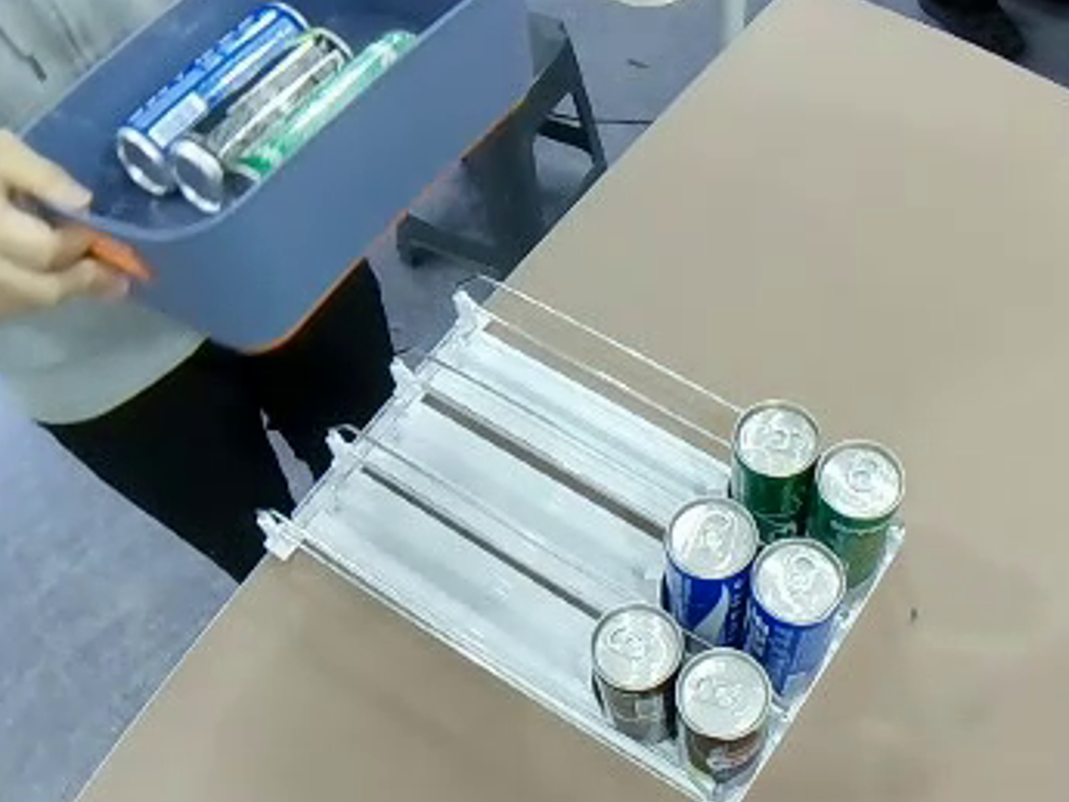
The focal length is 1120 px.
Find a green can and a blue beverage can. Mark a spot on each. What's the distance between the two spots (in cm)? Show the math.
Green can: pixel (859, 478), depth ≈ 62.9 cm
Blue beverage can: pixel (714, 540), depth ≈ 61.5 cm
Offset across the image ≈ 9.1 cm
Depth offset = 62.9 - 61.5 = 1.4 cm
Distance = √(offset across the image² + depth offset²) = √(9.1² + 1.4²) = 9.2 cm
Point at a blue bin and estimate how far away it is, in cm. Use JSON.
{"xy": [240, 274], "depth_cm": 56.3}
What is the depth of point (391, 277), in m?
2.02
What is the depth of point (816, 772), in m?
0.70
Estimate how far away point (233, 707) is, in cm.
72.6
